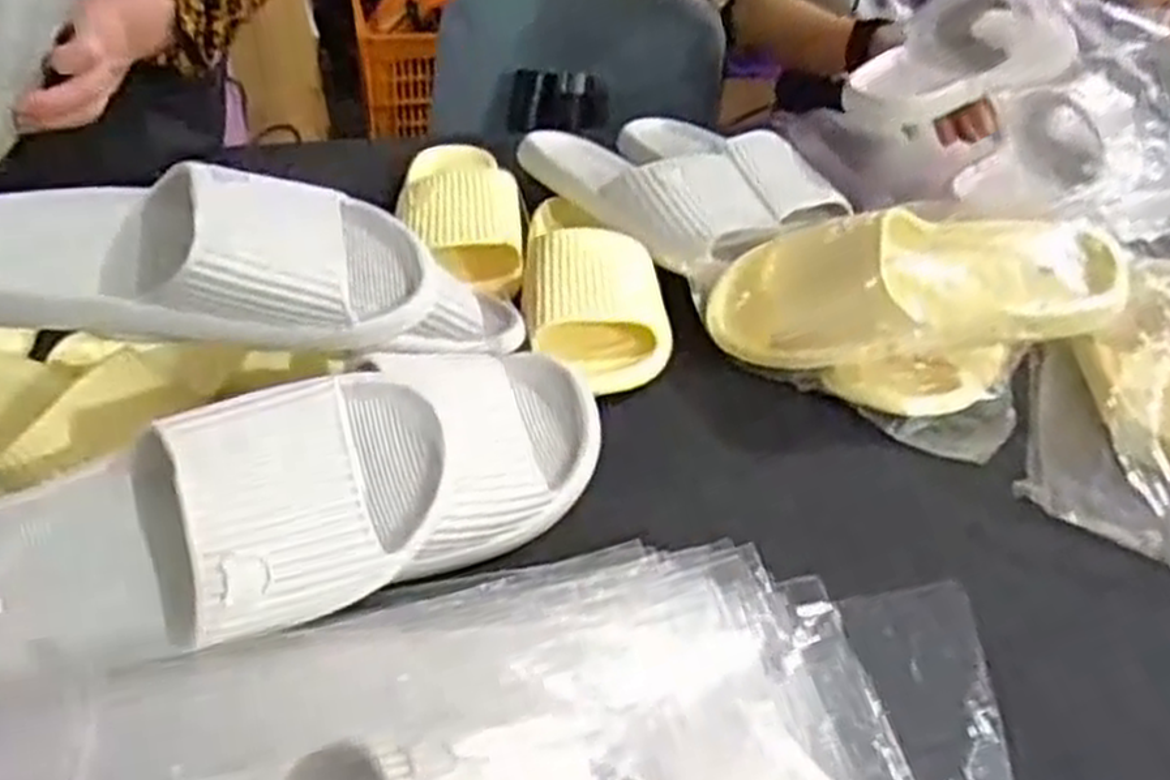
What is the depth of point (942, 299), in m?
0.638
